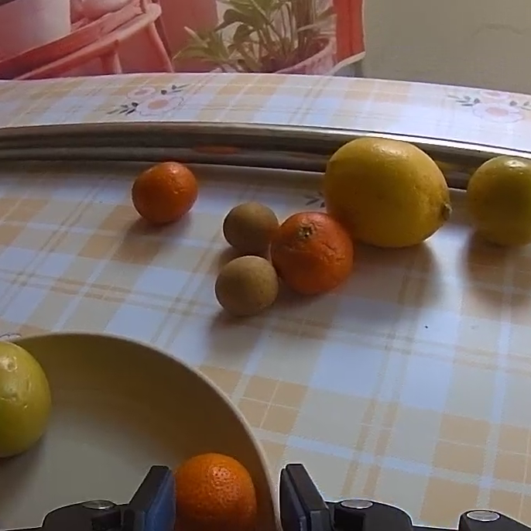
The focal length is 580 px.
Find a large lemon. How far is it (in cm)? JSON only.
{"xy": [383, 187], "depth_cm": 25.1}
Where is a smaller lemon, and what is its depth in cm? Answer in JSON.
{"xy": [508, 191], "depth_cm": 24.6}
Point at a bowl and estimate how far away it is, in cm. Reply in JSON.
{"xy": [129, 408], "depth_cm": 23.3}
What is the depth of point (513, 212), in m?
0.247
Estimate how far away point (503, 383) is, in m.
0.220
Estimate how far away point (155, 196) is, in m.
0.313
